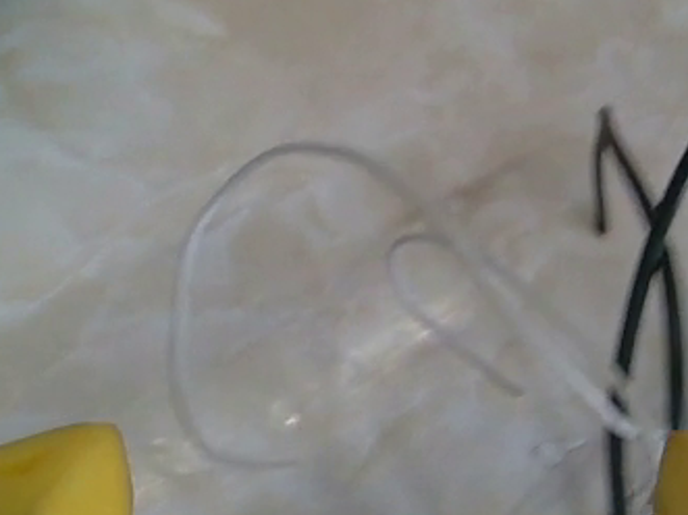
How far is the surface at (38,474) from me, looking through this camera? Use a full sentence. The camera sees the surface at (38,474) at a depth of 3.2 in.
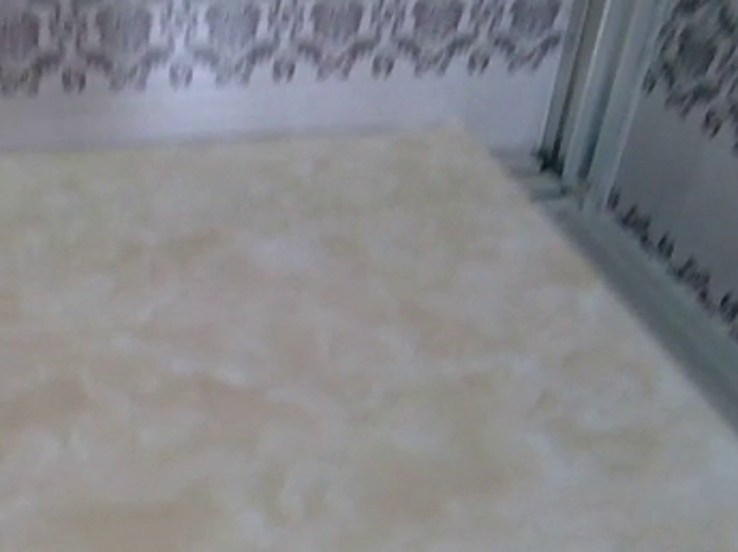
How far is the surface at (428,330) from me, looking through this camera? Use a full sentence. The camera sees the surface at (428,330) at a depth of 14.3 in.
